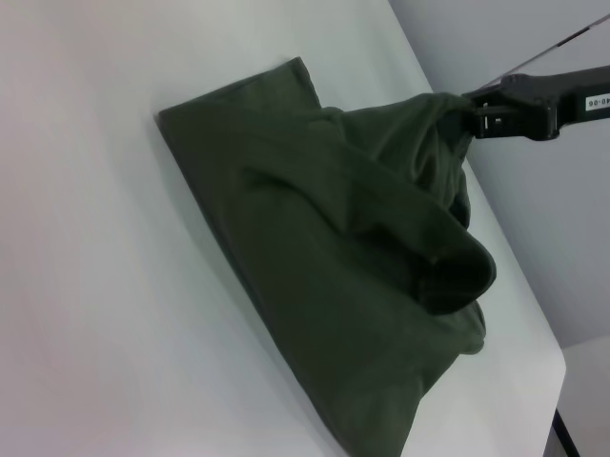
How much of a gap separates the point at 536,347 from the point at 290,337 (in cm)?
47.6

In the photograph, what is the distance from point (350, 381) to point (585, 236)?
558 millimetres

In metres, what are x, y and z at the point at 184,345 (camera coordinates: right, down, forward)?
(-0.055, 0.054, 0.279)

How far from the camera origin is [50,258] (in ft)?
0.797

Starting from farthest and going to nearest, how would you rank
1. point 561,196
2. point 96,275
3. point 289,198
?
point 561,196 → point 289,198 → point 96,275

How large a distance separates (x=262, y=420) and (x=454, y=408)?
0.227m

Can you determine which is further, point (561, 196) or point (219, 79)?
point (561, 196)

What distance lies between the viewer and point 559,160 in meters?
0.778

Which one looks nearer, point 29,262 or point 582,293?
point 29,262

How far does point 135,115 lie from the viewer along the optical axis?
1.048 ft

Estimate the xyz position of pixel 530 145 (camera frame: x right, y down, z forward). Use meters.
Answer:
(0.313, -0.118, 0.791)

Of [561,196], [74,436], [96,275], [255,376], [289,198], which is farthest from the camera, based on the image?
[561,196]

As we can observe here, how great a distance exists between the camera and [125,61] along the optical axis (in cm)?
33.2

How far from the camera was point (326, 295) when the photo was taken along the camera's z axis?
0.359 meters

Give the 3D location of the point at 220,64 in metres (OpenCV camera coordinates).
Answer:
(-0.055, -0.118, 0.410)

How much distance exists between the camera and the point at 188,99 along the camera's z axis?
362 mm

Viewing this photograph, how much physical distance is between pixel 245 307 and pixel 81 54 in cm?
16.0

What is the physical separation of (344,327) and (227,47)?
0.221 m

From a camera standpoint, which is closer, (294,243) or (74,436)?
(74,436)

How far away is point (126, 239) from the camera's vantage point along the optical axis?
0.912ft

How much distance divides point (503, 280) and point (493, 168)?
0.606ft

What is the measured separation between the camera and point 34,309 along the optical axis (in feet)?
0.750

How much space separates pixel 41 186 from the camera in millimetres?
254
